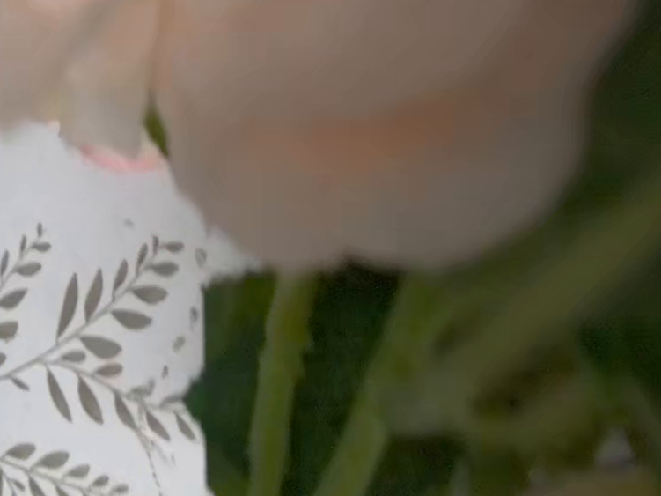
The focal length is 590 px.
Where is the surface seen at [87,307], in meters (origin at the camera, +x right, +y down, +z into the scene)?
(-0.054, 0.012, 0.123)

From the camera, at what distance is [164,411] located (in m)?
0.119

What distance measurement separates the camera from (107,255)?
12.1cm

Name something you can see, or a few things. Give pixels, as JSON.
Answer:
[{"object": "blurred peach rose", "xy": [281, 9]}]

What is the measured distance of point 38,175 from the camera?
126mm

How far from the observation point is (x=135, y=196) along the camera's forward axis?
119 millimetres

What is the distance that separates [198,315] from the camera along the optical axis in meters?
0.116

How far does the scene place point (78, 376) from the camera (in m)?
0.125

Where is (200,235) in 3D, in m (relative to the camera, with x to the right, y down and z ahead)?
(-0.026, -0.002, 0.115)

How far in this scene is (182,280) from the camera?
11.6 cm

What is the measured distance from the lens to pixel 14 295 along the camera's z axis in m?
0.129
